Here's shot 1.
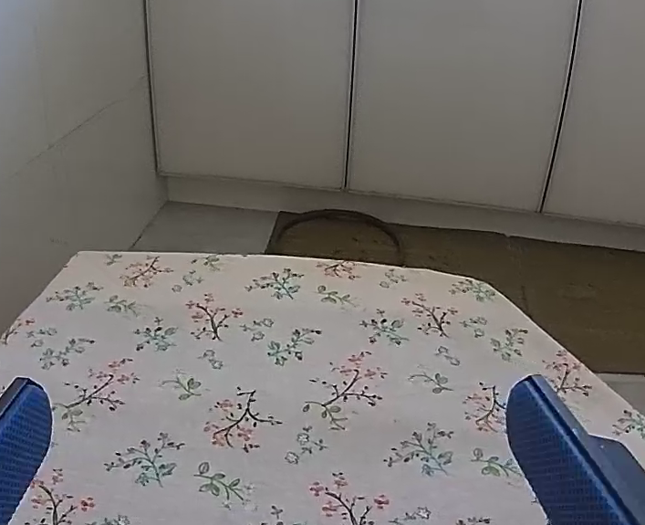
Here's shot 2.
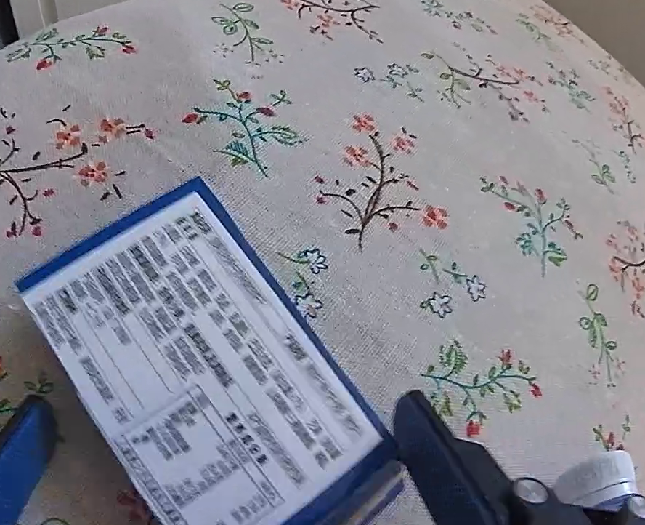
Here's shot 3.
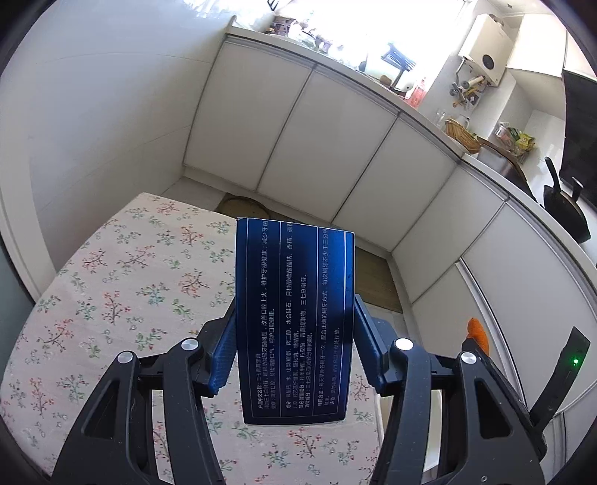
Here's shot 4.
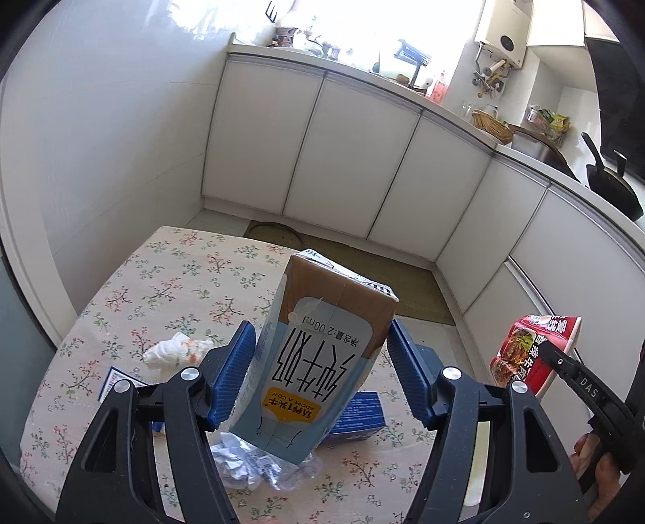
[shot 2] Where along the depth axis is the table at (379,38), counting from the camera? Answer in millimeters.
202

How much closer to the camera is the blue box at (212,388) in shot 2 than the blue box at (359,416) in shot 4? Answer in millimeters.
169

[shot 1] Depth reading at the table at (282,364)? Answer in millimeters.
456

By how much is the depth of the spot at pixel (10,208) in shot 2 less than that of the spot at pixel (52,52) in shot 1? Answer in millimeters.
578

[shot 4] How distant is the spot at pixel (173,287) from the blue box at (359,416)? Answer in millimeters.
359

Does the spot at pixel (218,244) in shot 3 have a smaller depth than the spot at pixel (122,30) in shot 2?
no

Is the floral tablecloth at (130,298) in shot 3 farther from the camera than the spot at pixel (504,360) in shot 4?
yes

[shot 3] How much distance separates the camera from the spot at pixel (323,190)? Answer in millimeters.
1041

